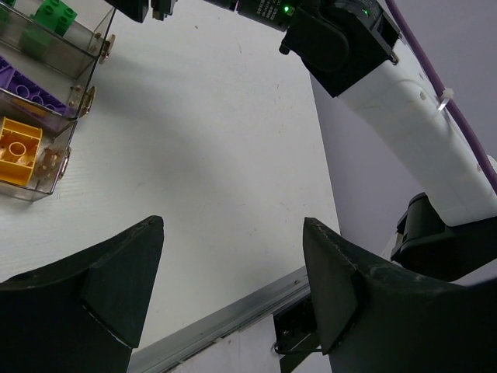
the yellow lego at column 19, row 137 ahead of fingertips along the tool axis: 13.6 cm
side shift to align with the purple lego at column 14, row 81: left by 22.1 cm
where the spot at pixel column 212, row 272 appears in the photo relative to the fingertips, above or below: below
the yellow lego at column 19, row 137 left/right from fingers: left by 20.7 cm
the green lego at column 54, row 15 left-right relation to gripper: left
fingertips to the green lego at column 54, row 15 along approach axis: 28.4 cm
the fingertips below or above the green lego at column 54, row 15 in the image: below
